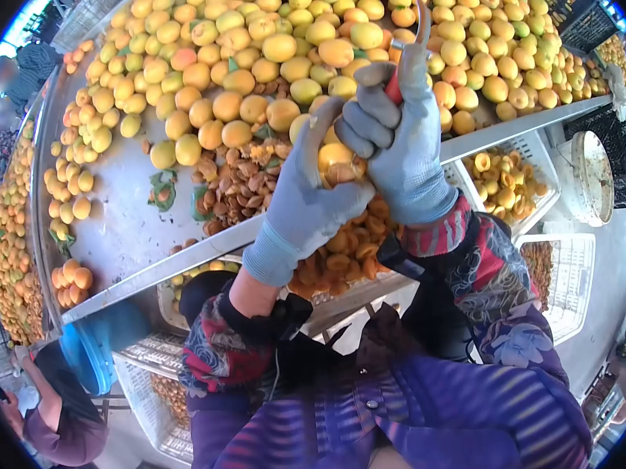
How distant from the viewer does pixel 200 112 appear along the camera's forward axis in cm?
29.3

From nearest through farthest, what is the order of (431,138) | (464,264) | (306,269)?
1. (431,138)
2. (464,264)
3. (306,269)

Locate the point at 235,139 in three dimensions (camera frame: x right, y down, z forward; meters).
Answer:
(-0.104, -0.125, 0.292)

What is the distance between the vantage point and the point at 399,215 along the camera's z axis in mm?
198

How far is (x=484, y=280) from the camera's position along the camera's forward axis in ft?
0.627

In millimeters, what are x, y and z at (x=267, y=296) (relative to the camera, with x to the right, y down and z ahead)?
(-43, 59, 220)

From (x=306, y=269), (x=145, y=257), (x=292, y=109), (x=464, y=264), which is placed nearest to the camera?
(x=464, y=264)

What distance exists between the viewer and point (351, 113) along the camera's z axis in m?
0.180

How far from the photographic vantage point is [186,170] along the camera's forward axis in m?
0.335

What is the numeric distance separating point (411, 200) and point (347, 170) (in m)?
0.058

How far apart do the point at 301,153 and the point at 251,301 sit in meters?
0.139

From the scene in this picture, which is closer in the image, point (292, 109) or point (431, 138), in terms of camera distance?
point (431, 138)

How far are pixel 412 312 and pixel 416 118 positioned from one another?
350 mm

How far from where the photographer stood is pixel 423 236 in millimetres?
188

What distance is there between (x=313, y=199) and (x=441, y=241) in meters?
0.110

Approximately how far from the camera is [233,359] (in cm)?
21.0

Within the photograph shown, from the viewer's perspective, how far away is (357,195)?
0.176m

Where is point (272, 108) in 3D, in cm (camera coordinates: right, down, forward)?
(-5.4, -16.4, 28.0)

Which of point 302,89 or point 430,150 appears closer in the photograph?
point 430,150

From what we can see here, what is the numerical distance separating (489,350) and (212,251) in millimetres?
331

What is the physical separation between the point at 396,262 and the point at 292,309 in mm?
125

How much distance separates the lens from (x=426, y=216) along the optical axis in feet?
0.602
